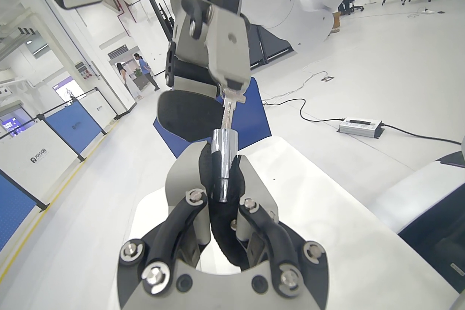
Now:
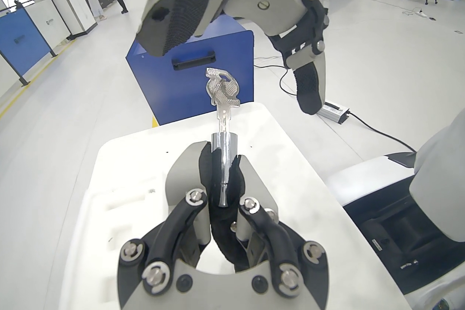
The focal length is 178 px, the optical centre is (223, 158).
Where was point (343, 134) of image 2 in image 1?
[383, 148]
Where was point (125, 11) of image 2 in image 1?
[157, 88]
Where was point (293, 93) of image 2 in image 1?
[317, 120]
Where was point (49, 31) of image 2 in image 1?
[100, 115]
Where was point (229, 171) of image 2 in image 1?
moved
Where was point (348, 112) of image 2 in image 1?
[381, 124]
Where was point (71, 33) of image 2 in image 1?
[117, 114]
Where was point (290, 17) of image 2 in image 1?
[241, 59]
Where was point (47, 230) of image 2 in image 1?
[97, 291]
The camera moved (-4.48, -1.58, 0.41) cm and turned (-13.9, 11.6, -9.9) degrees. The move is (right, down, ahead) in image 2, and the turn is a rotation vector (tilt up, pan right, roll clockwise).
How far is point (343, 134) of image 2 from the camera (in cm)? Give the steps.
In image 1: (383, 148)
Lens distortion: too large to triangulate
Estimated depth ≈ 129.4 cm
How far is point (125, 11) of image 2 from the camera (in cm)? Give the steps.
In image 1: (157, 88)
Lens distortion: too large to triangulate
Estimated depth ≈ 508.8 cm
